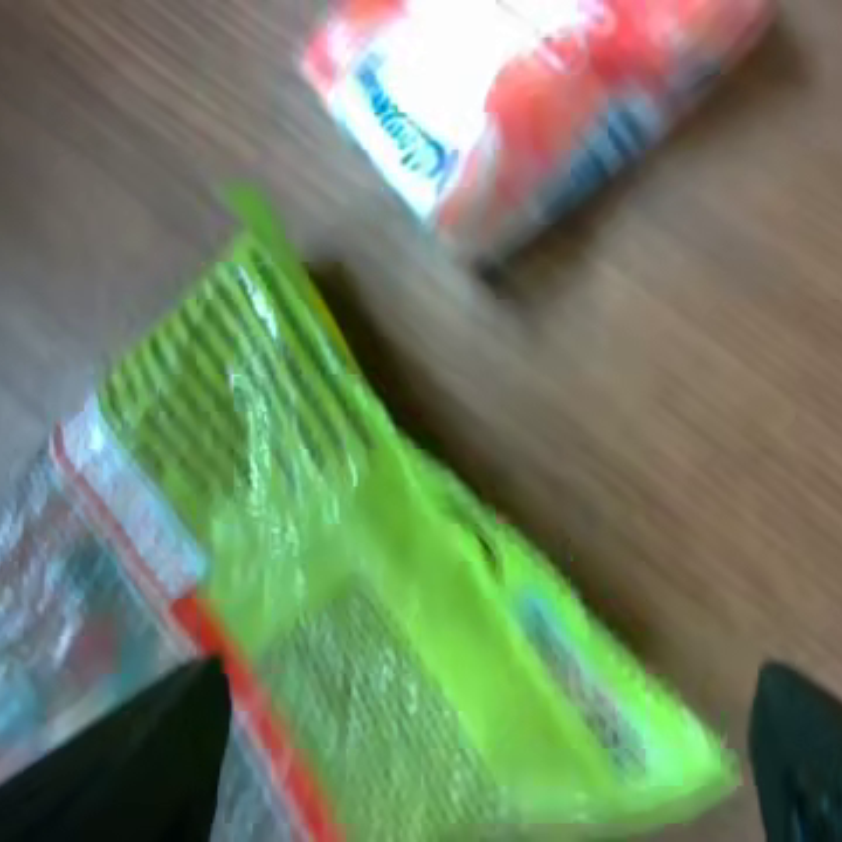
* **sideways offset of the green packet from fingertips (centimeters):** 5.4 to the left
* **remaining stroke from the fingertips to the green packet (centimeters):** 6.4
